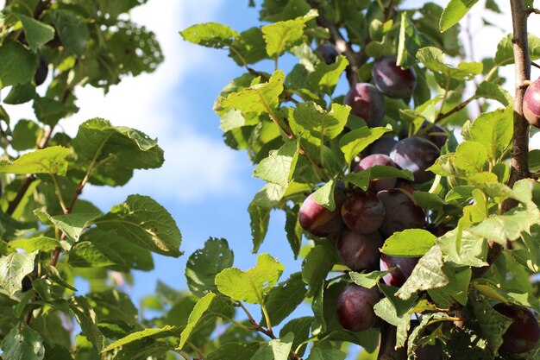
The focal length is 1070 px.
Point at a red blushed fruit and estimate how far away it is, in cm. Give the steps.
Location: (357, 307)
Edges: (351, 331), (361, 287)
Size in pixels = sqrt((361 - 351)**2 + (331 - 287)**2) = 45 px
Actual size ~ 3.6 cm
Distance = focal length * actual size / size in pixels = 1070 * 3.6 / 45 = 85.6 cm
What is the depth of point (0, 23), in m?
1.038
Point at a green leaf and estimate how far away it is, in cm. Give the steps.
Location: (144, 224)
Edges: (110, 210), (180, 241)
Size in pixels = sqrt((180 - 110)**2 + (241 - 210)**2) = 77 px
Actual size ~ 6.8 cm
Distance = focal length * actual size / size in pixels = 1070 * 6.8 / 77 = 94.5 cm
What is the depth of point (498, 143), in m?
0.771
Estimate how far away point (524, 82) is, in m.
0.775
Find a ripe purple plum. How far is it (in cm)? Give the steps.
Location: (416, 157)
Edges: (397, 143), (434, 173)
Size in pixels = sqrt((434 - 397)**2 + (173 - 143)**2) = 48 px
Actual size ~ 4.1 cm
Distance = focal length * actual size / size in pixels = 1070 * 4.1 / 48 = 91.4 cm
